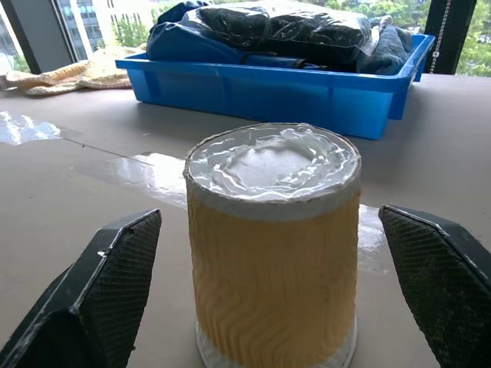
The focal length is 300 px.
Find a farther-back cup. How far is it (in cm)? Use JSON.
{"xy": [272, 253], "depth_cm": 8.4}
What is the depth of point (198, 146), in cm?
11.0
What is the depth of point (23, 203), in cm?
22.9
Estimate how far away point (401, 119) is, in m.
0.291
